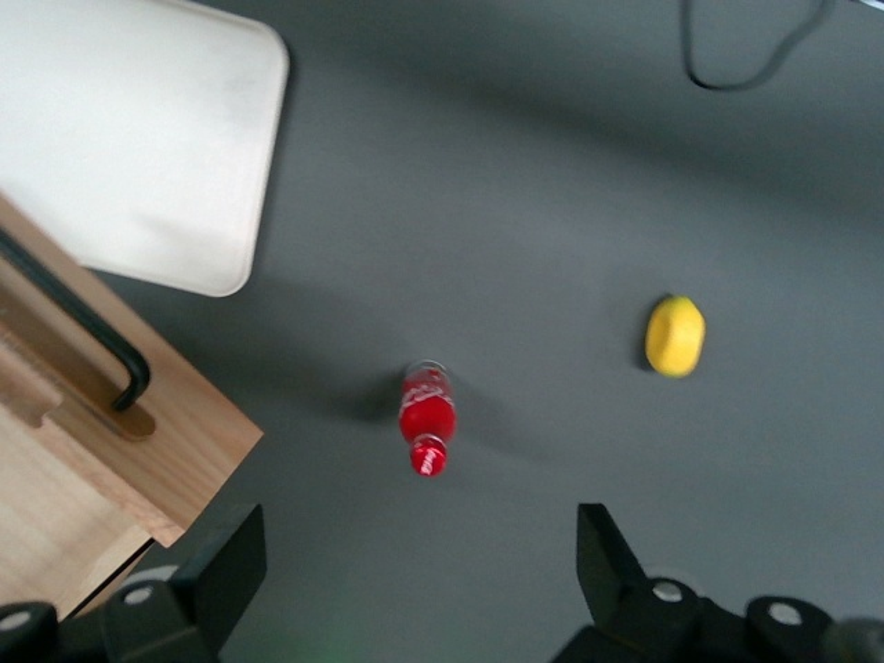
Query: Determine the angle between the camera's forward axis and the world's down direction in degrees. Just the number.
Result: 14
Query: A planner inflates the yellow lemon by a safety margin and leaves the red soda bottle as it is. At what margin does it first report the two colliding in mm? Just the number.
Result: 214
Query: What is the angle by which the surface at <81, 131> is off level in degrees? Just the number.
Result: 0
